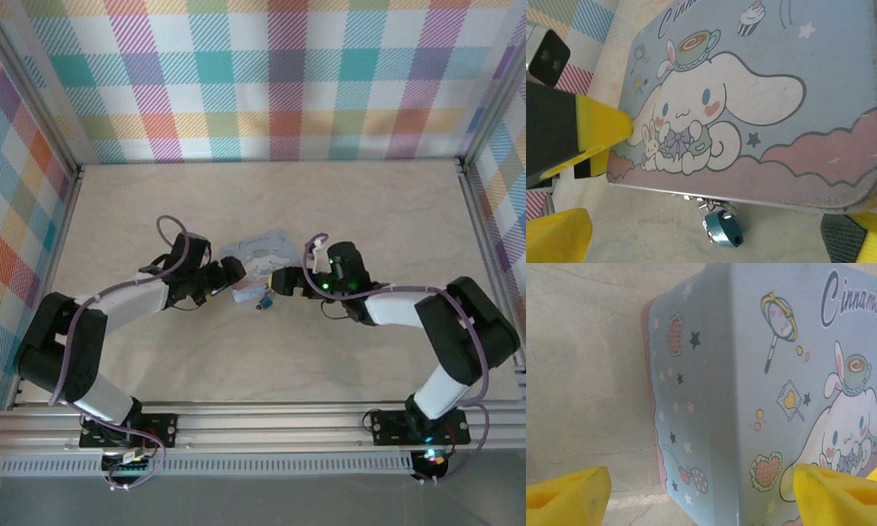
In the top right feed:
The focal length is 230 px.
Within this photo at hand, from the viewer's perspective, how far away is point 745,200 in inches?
3.16

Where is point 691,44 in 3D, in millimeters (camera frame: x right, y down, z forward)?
(-6, -49, 130)

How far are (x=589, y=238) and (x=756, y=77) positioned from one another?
0.307 feet

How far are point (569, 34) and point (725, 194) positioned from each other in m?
0.66

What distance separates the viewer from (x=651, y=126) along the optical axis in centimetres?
14.2

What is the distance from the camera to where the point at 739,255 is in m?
0.16

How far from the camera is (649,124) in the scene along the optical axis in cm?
14.3

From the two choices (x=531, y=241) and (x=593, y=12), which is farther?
(x=593, y=12)

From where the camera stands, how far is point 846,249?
7.9 cm

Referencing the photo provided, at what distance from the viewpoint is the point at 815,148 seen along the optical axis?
2.64 inches

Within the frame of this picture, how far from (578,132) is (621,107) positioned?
5.7cm

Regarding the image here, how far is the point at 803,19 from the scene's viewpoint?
0.261 feet

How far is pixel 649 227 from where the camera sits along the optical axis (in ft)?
0.80

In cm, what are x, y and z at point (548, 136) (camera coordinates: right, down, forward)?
(-8.4, 0.3, 12.7)

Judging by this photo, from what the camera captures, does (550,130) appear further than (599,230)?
No

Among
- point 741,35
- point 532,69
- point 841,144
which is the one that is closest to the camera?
point 841,144

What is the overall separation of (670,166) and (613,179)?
67 mm

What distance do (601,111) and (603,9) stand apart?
0.60 m

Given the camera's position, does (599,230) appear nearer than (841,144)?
No

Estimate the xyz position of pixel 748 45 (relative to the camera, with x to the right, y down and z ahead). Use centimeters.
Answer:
(1.9, -3.6, 9.7)

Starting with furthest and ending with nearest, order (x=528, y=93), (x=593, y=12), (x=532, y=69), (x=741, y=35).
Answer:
(x=593, y=12), (x=532, y=69), (x=528, y=93), (x=741, y=35)

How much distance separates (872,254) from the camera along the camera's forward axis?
67 millimetres
